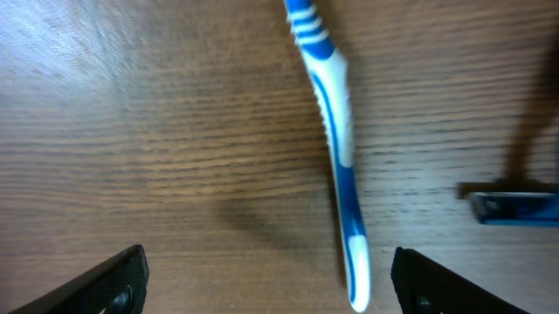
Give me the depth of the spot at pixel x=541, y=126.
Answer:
It's roughly 9.9 centimeters from the lens.
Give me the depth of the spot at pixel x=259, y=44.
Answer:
It's roughly 9.0 centimeters from the lens.
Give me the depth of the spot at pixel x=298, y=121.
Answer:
It's roughly 10.1 centimeters from the lens.
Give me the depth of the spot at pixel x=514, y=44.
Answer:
It's roughly 8.8 centimeters from the lens.
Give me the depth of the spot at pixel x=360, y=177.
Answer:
It's roughly 11.0 centimeters from the lens.
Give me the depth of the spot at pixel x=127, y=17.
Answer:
It's roughly 8.7 centimeters from the lens.
